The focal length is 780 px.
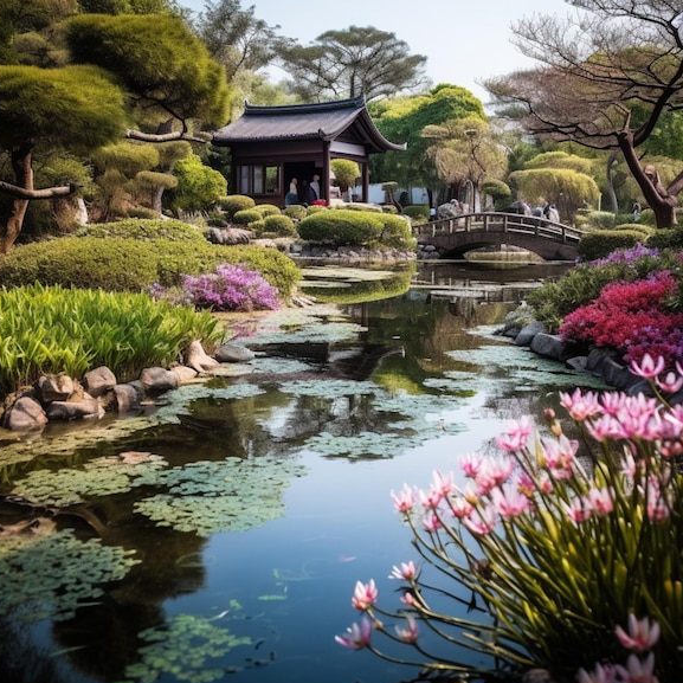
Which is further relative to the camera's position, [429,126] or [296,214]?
[429,126]

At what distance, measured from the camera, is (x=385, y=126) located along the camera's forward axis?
47069 millimetres

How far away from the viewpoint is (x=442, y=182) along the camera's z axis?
4343 cm

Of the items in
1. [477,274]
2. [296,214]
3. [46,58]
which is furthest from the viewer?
[296,214]

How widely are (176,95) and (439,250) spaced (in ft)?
63.1

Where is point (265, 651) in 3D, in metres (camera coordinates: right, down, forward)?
(-0.26, 1.07, 2.69)

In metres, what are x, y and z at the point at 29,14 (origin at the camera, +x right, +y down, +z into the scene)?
(-6.41, -6.71, 16.16)

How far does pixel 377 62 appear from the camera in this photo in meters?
55.0

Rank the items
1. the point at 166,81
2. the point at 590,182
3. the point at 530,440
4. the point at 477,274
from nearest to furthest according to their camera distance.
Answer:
the point at 530,440 < the point at 166,81 < the point at 477,274 < the point at 590,182

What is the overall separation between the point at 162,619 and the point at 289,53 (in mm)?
55285

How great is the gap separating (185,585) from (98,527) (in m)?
0.77

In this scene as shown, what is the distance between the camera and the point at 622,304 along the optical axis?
313 inches

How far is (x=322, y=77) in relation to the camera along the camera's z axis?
56.2 m

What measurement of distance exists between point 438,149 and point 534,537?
39.0 metres

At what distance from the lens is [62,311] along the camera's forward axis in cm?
682

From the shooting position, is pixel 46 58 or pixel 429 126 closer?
pixel 46 58

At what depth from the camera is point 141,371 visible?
22.2 feet

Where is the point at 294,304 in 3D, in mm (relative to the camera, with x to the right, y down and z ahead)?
(-770, -599, 12763)

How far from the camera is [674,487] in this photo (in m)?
2.19

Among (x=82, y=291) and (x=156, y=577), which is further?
(x=82, y=291)

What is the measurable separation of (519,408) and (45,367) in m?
3.64

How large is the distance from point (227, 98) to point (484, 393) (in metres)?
7.67

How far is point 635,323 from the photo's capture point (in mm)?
7293
